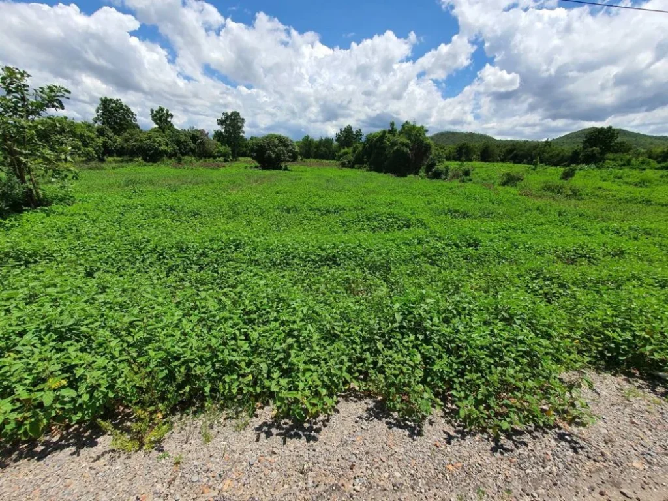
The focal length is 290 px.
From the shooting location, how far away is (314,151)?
2985 inches

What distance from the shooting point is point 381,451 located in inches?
118

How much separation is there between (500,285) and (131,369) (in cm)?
677

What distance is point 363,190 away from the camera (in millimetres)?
20312

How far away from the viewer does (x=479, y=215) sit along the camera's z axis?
46.7 ft

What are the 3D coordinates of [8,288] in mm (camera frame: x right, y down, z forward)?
(-5487, 633, 4957)

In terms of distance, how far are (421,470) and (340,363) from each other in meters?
1.43

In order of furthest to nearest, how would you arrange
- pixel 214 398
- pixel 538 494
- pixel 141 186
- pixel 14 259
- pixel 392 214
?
pixel 141 186, pixel 392 214, pixel 14 259, pixel 214 398, pixel 538 494

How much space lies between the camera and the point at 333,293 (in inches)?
226

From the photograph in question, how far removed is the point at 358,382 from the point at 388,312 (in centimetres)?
124

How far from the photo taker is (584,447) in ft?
10.0

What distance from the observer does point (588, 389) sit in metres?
3.88

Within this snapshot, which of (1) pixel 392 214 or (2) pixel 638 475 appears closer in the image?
(2) pixel 638 475

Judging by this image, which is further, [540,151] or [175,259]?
[540,151]

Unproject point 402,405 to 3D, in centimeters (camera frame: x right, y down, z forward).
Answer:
(81, 182, 345)

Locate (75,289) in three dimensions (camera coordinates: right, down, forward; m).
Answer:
(-4.38, 0.67, 4.99)

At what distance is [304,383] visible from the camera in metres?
3.36

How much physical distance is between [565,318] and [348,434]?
13.8ft

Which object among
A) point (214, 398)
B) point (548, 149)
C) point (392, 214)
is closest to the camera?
point (214, 398)

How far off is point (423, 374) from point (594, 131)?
200 feet

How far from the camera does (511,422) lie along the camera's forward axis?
3252mm

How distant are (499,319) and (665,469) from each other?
6.96 feet

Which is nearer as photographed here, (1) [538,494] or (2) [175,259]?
(1) [538,494]
